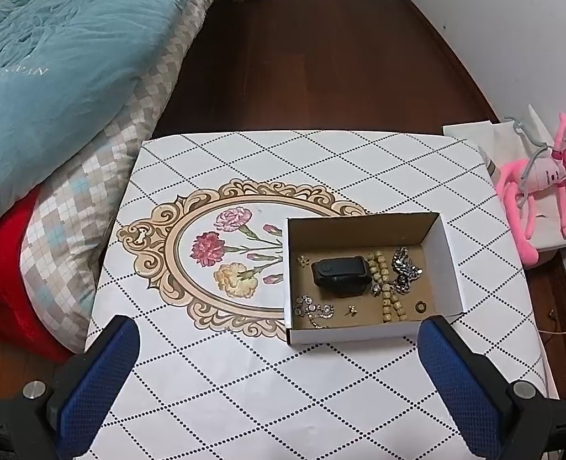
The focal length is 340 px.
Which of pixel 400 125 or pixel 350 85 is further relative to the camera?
pixel 350 85

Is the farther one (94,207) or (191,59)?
(191,59)

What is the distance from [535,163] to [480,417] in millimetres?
919

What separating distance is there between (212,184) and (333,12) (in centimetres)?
174.8

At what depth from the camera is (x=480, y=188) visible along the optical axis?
45.7 cm

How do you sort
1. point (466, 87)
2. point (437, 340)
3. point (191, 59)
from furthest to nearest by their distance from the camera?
point (191, 59)
point (466, 87)
point (437, 340)

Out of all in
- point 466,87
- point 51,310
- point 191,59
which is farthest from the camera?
point 191,59

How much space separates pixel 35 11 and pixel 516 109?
71.53 inches

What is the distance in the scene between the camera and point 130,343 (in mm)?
101

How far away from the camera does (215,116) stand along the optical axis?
1.202 metres

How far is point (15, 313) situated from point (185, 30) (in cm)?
79.9

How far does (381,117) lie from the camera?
1.184 metres

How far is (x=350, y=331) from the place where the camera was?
0.310 m

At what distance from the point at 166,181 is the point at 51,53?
324 millimetres

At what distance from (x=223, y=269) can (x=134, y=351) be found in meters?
0.304

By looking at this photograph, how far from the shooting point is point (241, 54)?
1430mm

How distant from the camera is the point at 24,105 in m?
0.371

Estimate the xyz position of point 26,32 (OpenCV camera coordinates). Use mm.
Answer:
(-838, -638, 729)

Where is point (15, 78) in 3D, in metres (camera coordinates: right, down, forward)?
(-0.424, -0.236, 0.372)

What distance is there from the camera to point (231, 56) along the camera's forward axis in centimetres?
143.2

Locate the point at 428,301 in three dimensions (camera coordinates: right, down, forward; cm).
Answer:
(17.3, 8.6, 37.2)

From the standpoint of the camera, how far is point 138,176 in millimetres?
487

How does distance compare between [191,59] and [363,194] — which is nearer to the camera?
[363,194]
